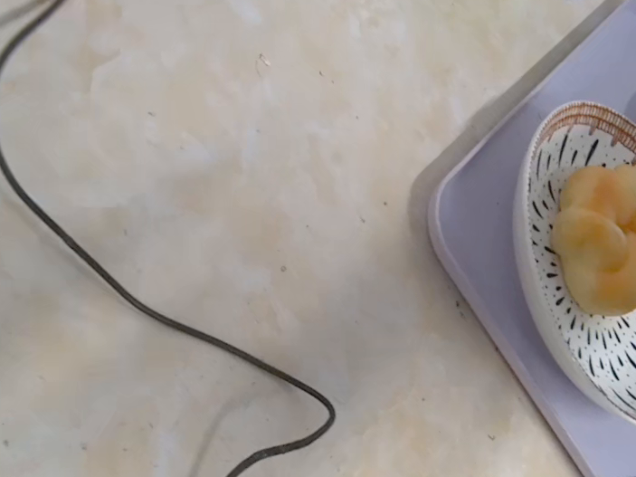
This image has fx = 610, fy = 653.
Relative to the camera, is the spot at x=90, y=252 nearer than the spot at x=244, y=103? yes
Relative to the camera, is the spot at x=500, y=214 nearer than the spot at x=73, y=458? no
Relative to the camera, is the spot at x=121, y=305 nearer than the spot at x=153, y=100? yes
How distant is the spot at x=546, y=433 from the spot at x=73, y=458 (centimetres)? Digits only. 27.2
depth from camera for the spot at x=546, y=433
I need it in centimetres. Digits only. 35.7
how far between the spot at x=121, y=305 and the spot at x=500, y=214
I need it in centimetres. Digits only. 24.3
